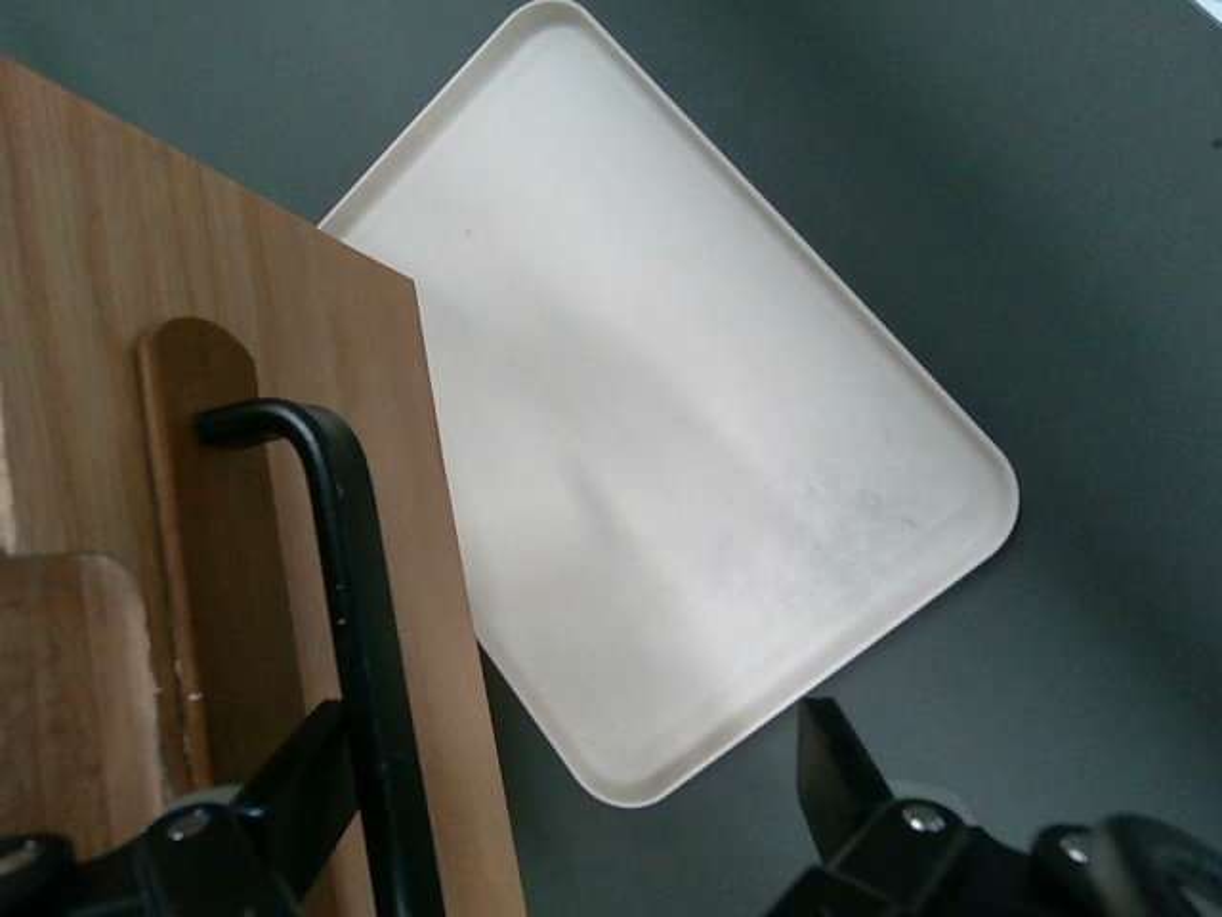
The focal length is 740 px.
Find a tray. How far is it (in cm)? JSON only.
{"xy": [669, 421], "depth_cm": 39.0}
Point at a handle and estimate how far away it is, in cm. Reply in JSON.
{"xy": [354, 593], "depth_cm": 13.3}
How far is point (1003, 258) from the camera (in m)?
0.343
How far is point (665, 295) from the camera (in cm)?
39.2
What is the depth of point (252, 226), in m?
0.188
